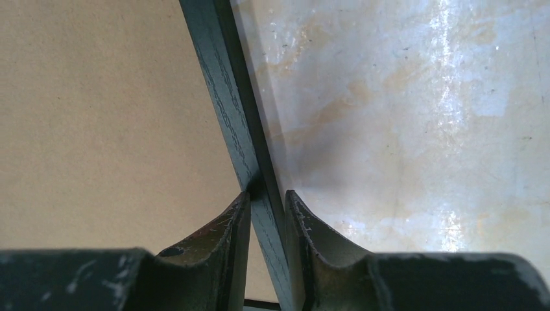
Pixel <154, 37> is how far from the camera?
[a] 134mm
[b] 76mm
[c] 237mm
a
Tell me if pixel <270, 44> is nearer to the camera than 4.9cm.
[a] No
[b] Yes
a
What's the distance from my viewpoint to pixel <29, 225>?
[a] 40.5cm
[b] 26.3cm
b
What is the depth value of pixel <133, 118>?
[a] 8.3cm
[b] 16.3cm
b
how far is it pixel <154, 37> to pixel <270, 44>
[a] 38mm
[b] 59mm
b
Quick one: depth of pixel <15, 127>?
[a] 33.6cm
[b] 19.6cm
b
